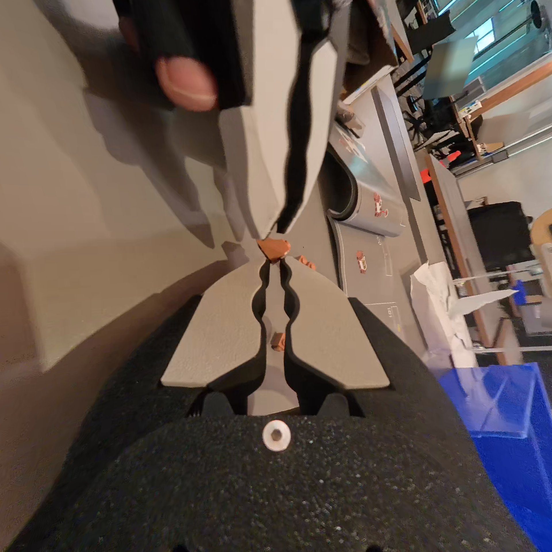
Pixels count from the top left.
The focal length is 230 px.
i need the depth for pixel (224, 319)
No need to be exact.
8 centimetres
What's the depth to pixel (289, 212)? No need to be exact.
13 centimetres
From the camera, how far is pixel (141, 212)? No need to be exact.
13 centimetres
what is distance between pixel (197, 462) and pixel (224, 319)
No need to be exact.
4 centimetres
